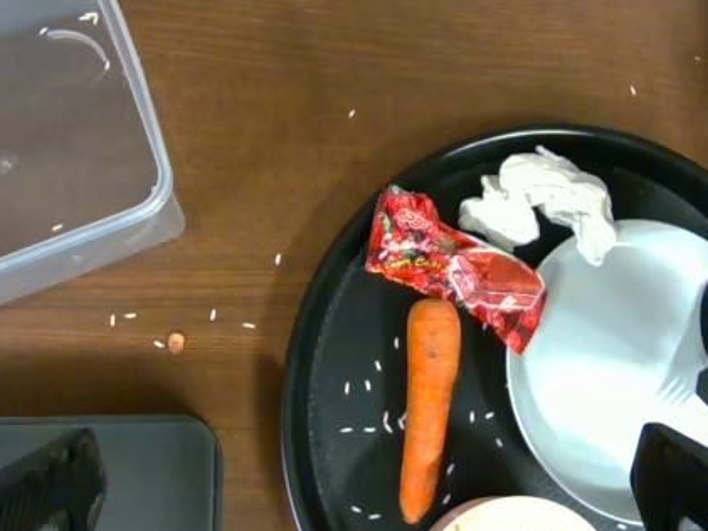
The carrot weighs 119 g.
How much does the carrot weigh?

The carrot weighs 119 g.

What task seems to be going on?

Clearing up after a meal

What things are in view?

A carrot, a red wrapper, crumpled white tissue, a pale round plate, a black round tray, a clear plastic container, a dark grey tray-like object and scattered white grains are in view.

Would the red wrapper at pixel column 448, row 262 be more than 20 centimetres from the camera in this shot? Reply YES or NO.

YES

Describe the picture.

A wooden table holds a black round tray with a carrot, a red wrapper, crumpled tissue and a pale plate on it, beside a clear plastic container and scattered white grains.

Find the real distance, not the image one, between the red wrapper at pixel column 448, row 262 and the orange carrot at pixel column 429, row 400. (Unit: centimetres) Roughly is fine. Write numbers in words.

eight centimetres

